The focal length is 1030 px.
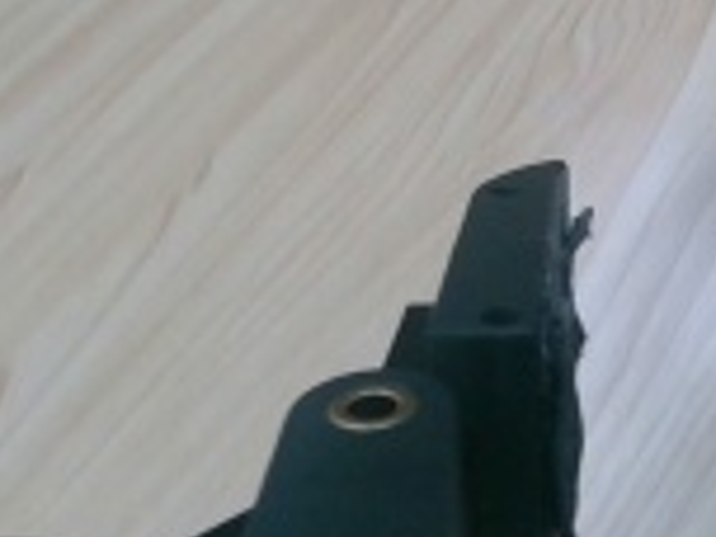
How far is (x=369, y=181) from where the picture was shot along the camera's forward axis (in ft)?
0.97

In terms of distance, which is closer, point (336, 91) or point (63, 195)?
point (336, 91)

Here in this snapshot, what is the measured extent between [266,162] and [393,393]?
240mm

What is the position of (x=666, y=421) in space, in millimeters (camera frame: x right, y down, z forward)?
(67, 34, 216)

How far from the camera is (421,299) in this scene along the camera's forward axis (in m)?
0.26

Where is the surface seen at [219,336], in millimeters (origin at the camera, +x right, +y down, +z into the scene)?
(-34, 18, 284)

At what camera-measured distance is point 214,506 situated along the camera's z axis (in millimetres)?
255

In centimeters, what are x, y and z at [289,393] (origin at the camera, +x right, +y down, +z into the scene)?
(-1.5, 3.1, 26.4)

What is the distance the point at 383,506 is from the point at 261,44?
295mm

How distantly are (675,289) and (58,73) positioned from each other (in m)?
0.24

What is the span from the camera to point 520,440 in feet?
0.27

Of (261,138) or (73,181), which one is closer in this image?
(261,138)

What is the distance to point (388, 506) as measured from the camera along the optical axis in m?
0.07

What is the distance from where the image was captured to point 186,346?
28.7 centimetres

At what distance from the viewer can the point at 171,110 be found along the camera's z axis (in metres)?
0.35

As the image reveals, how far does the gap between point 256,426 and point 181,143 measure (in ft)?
0.36

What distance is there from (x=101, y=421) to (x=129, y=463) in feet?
0.06

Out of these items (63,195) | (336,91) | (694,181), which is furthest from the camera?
(63,195)

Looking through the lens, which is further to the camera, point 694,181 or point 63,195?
point 63,195

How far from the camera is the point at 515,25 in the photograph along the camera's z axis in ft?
1.01

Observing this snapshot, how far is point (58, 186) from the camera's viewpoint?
0.35m

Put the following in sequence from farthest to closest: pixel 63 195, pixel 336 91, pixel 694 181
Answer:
pixel 63 195
pixel 336 91
pixel 694 181
